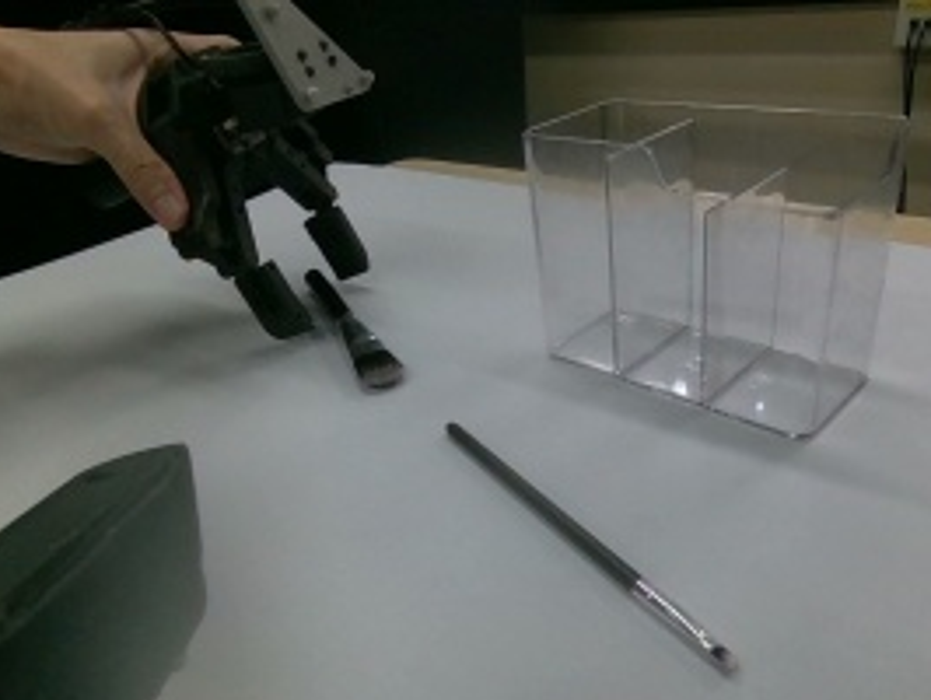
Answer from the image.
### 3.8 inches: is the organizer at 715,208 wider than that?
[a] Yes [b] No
a

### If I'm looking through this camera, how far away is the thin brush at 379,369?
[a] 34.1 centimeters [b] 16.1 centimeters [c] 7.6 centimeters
a

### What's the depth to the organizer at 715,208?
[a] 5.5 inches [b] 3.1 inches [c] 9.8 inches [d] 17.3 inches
c

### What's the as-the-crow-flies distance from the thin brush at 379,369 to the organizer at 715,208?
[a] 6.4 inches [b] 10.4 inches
a

